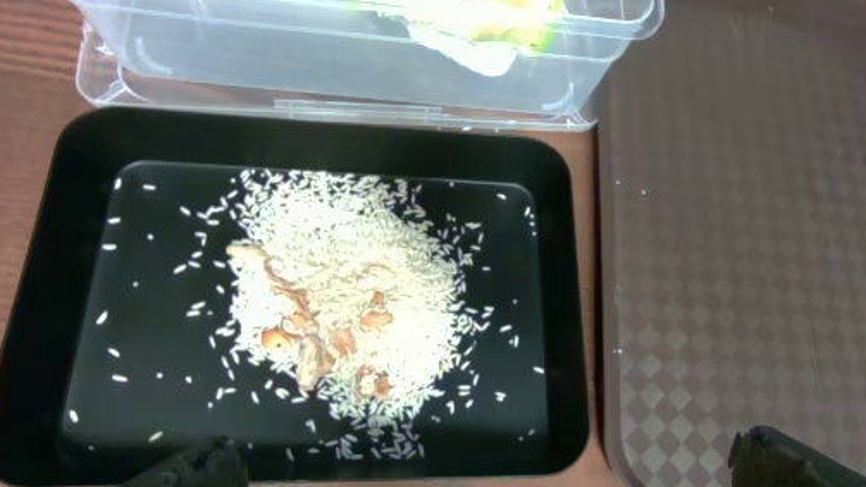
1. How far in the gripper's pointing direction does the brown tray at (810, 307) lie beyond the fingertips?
247 mm
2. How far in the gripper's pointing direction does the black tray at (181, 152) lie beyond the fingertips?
243 mm
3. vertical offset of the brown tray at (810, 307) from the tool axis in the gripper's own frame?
115 mm down
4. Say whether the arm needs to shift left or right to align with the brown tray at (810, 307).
Right
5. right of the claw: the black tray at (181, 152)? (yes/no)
No
